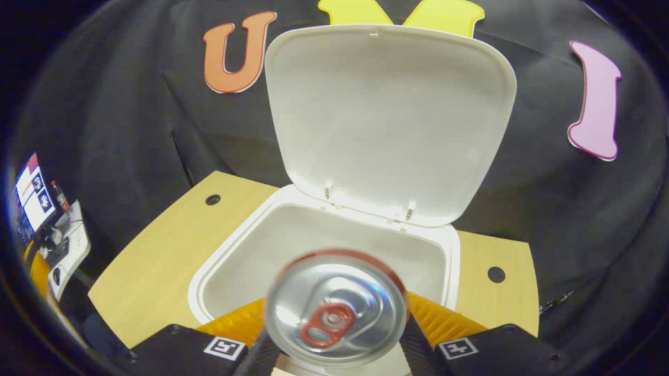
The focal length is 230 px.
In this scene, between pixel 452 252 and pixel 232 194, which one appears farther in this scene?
pixel 232 194

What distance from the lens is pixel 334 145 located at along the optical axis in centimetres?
19.3

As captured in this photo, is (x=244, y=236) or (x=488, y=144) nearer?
(x=488, y=144)

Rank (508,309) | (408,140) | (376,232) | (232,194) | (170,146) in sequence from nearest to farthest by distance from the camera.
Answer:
(408,140) < (376,232) < (508,309) < (232,194) < (170,146)

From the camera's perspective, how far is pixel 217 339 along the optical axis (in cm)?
6.4

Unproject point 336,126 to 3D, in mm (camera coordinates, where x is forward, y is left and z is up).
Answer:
(179, -1, 58)

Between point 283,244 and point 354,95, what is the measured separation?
0.201 metres

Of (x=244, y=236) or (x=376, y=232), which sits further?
(x=376, y=232)

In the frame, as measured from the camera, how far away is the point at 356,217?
230 mm

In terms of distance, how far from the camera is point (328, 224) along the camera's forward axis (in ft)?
0.820

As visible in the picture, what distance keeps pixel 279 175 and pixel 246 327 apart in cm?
61.7

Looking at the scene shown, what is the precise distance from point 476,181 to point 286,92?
17.9 centimetres

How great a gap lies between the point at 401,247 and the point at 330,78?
0.651ft

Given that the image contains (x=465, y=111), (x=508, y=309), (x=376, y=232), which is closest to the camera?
(x=465, y=111)

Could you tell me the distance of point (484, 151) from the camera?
13.8 cm

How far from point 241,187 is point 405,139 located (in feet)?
2.171

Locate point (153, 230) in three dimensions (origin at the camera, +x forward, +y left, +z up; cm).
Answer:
(52.4, 58.1, -14.6)

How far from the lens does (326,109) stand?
0.561 feet

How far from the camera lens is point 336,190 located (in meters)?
0.229

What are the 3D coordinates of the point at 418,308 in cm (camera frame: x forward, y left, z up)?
(10.9, -5.0, -8.2)

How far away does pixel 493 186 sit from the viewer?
41.1 cm

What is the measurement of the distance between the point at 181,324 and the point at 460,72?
2.039 feet

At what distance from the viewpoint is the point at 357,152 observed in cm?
18.9
